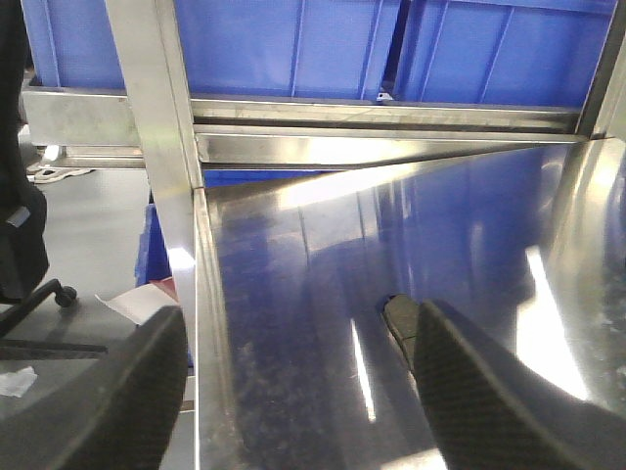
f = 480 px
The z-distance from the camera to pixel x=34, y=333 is 142.9 centimetres.
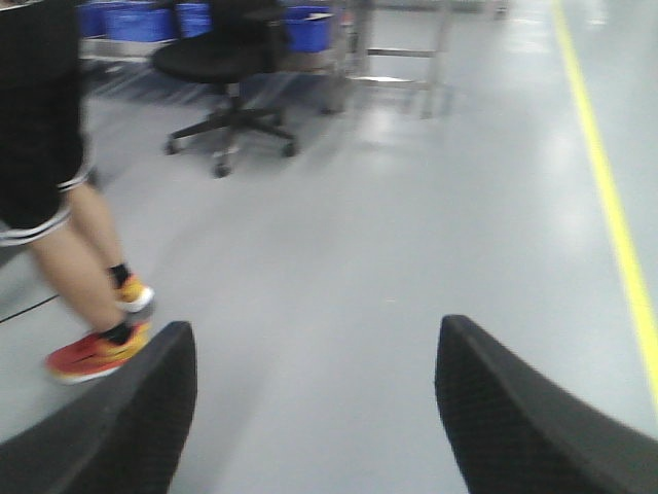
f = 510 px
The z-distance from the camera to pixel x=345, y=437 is 119.3 centimetres.
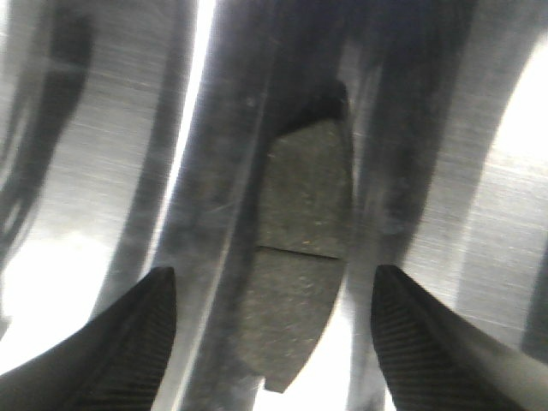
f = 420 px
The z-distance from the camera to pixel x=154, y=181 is 16.9 centimetres.
